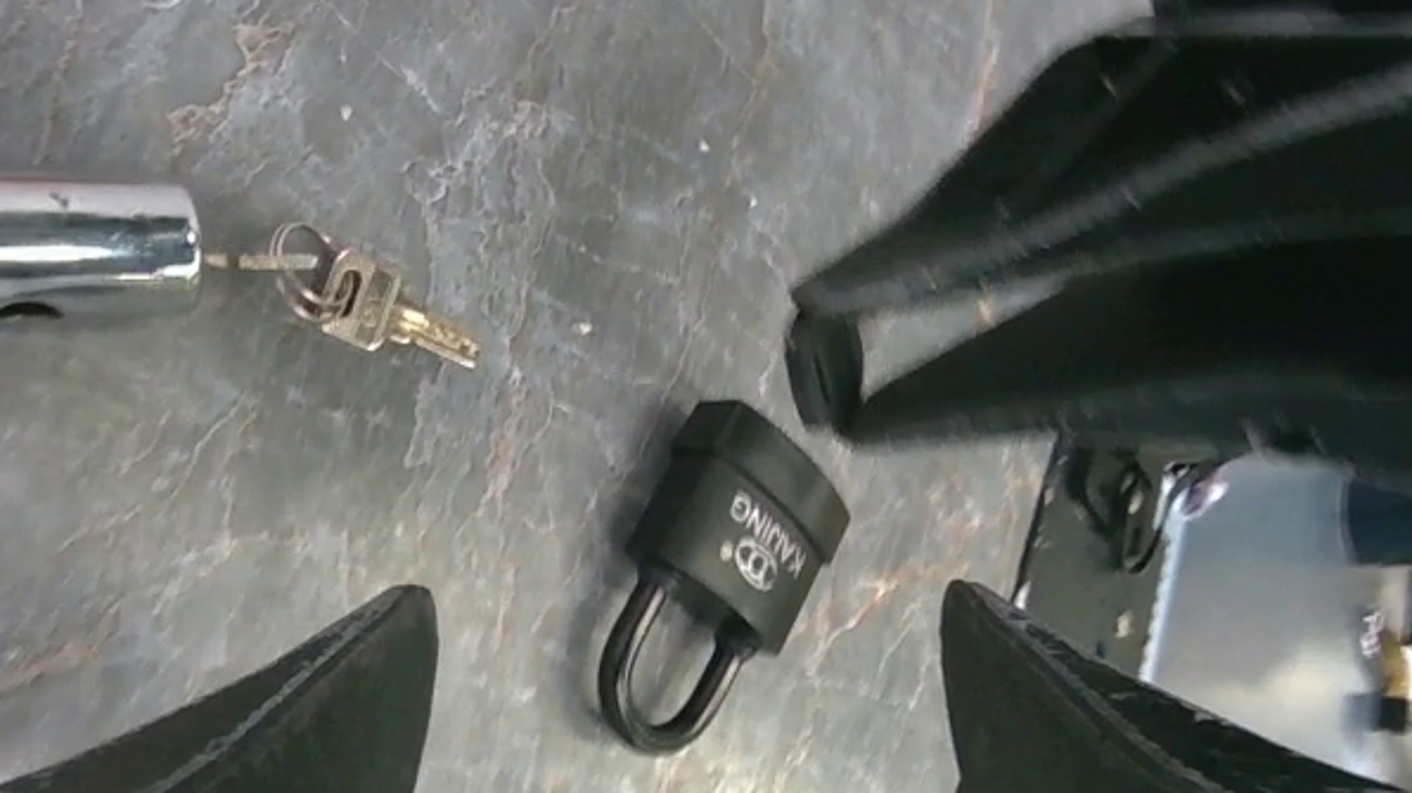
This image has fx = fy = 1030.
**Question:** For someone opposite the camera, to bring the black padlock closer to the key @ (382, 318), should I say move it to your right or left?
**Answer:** right

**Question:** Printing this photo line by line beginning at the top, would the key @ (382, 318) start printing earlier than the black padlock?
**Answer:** yes

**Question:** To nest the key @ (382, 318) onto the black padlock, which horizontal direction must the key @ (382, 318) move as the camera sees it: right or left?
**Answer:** right

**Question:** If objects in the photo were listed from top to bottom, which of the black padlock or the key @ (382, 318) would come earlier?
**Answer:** the key

